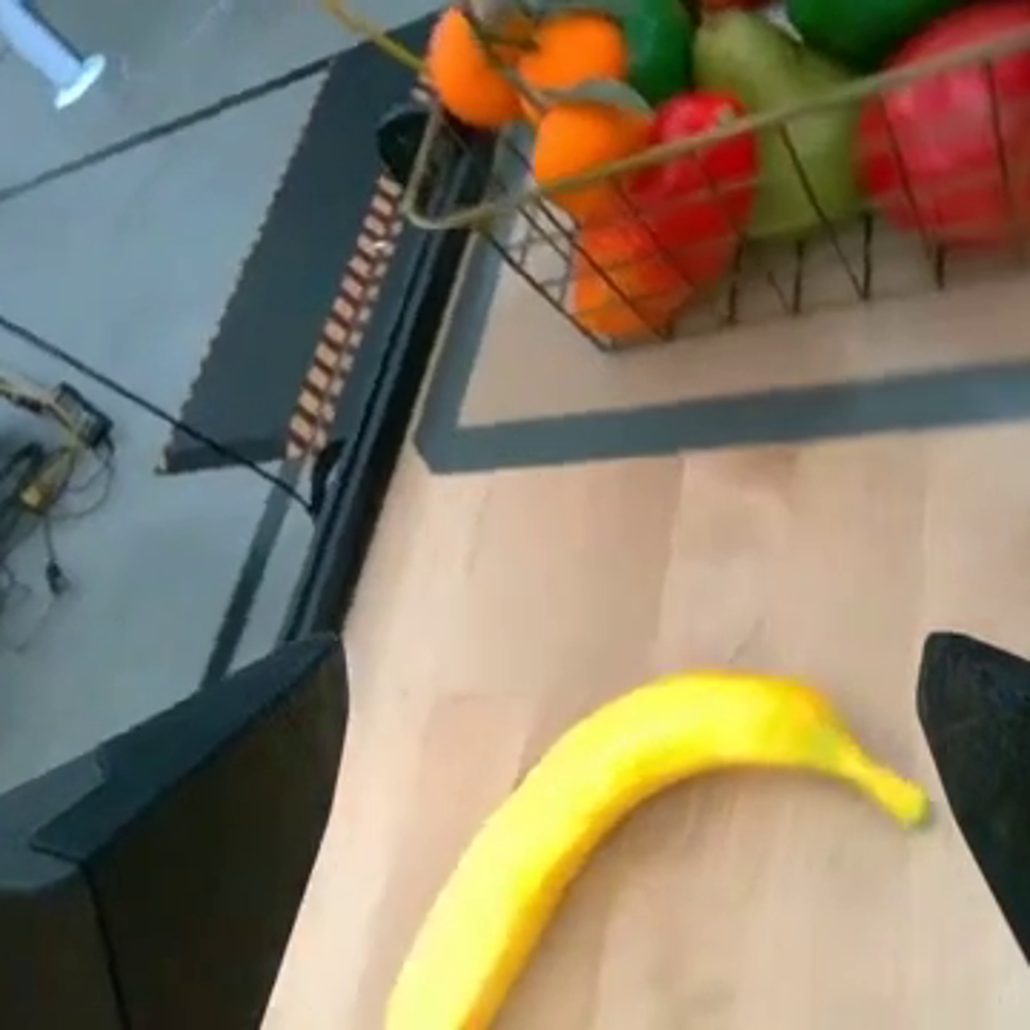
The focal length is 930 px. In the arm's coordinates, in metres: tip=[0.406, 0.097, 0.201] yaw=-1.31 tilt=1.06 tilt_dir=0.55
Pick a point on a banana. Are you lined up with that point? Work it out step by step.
Banana: pixel (585, 782)
Spot straight below the gripper: (923, 979)
Error right in the image ≈ -0.086 m
Error up in the image ≈ 0.061 m
Image right, in the arm's axes = (cos(yaw), sin(yaw)) = (cos(-1.31), sin(-1.31)) = (0.258, -0.966)
Image up, in the arm's axes = (-sin(yaw), cos(yaw)) = (0.966, 0.258)
Move = error right * image right + error up * image up = -0.086 * (0.258, -0.966) + 0.061 * (0.966, 0.258) = (0.037, 0.099) m
Target = tip + move = (0.406, 0.097) + (0.037, 0.099) = (0.443, 0.196) m
Length of the move = sqrt(0.037^2 + 0.099^2) = 0.106 m
Lined up (within 0.02 m)? 0.106 >= 0.02, so no
